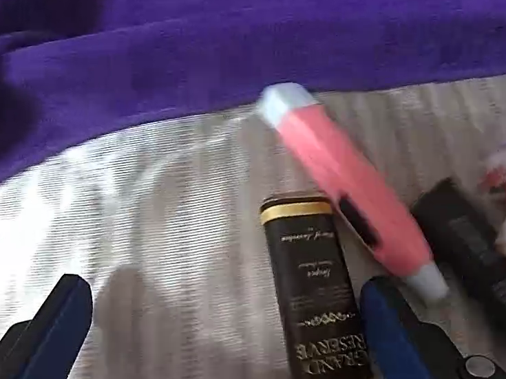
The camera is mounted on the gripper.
the pink pen located at (290, 110) real width - 1.7 cm.
distance camera to the pink pen located at (290, 110) - 14.1 cm.
